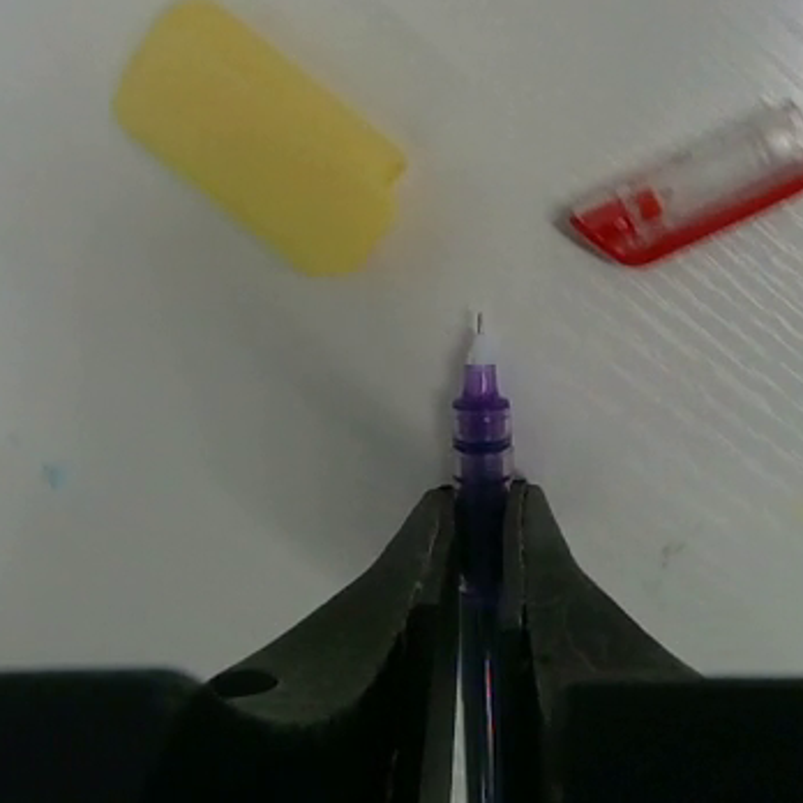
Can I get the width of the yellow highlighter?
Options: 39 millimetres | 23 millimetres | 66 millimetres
23 millimetres
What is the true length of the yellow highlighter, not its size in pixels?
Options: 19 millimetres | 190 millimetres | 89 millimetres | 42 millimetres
42 millimetres
